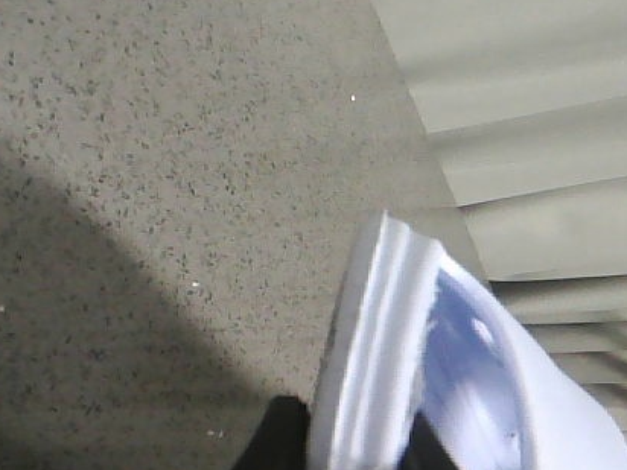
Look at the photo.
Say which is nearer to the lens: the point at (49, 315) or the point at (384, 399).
The point at (384, 399).

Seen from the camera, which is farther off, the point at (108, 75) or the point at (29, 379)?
The point at (108, 75).

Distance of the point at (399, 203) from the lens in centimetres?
59.1 cm.

